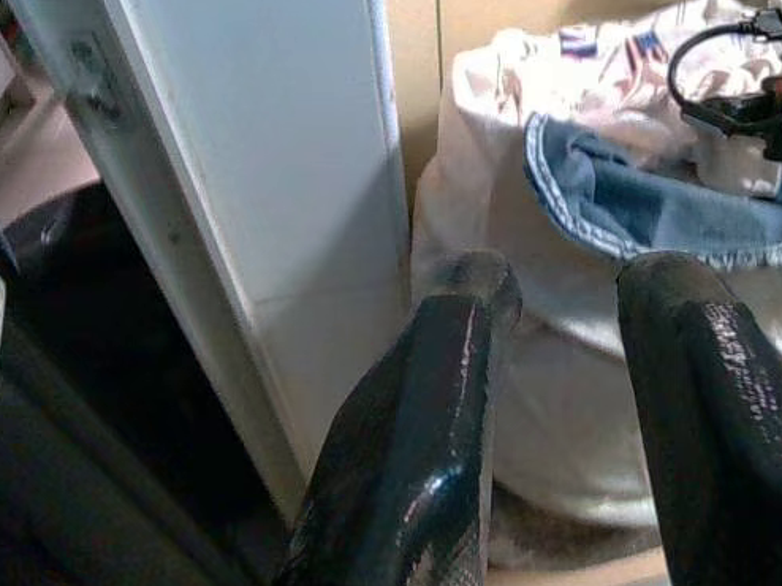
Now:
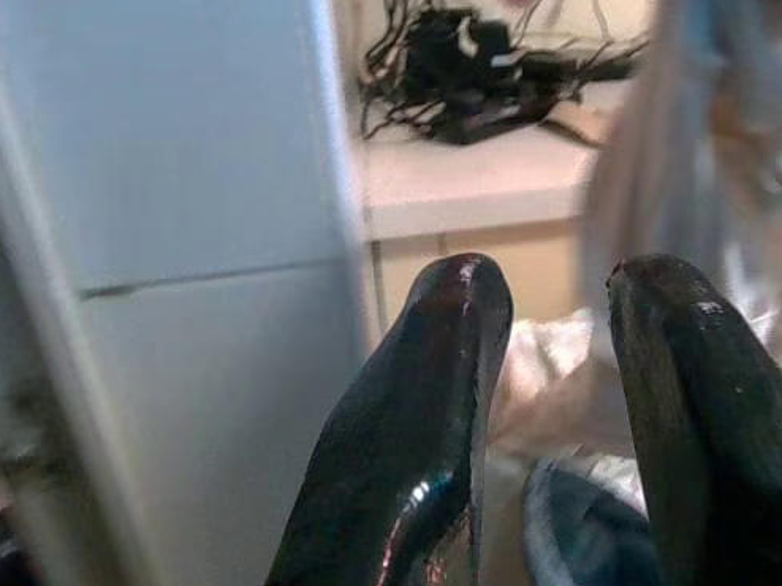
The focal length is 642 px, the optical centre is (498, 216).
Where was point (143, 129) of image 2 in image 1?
out of view
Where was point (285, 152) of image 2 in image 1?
out of view
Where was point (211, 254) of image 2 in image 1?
out of view
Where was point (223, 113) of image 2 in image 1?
out of view
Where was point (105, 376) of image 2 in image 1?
[151, 31]
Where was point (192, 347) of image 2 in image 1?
[227, 8]
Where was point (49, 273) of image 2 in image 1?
out of view
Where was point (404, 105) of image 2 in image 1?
out of view
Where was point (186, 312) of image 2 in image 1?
out of view
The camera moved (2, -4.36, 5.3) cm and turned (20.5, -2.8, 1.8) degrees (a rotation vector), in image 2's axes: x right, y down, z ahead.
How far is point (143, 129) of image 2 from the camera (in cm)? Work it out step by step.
In image 1: out of view, so can't triangulate
Depth by eye ≈ 27.1 cm
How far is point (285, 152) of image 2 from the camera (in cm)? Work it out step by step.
In image 1: out of view, so can't triangulate
Depth by eye ≈ 29.0 cm
